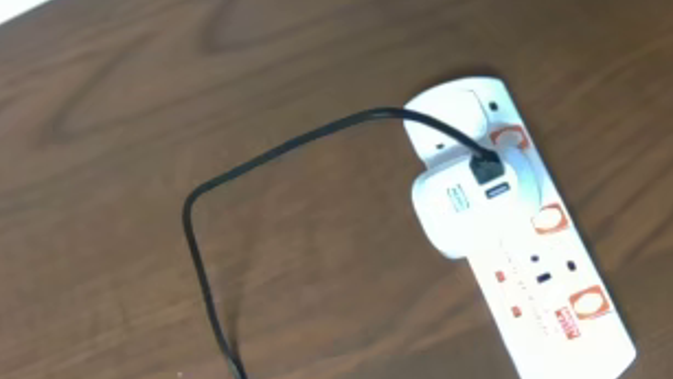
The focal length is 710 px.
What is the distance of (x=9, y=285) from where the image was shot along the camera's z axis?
513mm

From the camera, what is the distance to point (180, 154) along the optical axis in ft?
1.67

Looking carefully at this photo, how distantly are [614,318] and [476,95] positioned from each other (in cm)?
15.7

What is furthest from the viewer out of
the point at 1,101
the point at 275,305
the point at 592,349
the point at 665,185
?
the point at 1,101

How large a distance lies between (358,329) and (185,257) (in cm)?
13.0

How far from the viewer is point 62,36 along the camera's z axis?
0.56m

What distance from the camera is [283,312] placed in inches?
18.01

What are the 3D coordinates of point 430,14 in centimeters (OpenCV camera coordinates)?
(6.5, -11.8, 48.9)

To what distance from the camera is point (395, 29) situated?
0.49m

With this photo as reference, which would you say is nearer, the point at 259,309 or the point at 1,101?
the point at 259,309

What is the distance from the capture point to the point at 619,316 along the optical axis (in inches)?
15.86

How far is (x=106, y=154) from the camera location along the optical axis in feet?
1.72

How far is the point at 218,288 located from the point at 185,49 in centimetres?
17.7

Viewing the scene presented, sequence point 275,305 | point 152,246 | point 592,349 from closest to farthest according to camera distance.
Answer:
1. point 592,349
2. point 275,305
3. point 152,246

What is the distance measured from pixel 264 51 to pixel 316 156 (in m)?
0.09

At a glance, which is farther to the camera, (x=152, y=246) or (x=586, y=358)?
(x=152, y=246)

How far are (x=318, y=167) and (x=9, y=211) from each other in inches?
9.05

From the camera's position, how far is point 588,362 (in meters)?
0.37

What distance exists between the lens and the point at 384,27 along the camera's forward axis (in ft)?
1.62

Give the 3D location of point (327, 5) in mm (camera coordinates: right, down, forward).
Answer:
(-5, -127, 511)

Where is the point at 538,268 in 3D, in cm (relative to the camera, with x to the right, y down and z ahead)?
(11.6, 4.5, 39.9)

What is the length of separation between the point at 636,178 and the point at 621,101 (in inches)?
2.00

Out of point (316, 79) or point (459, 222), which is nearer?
point (459, 222)
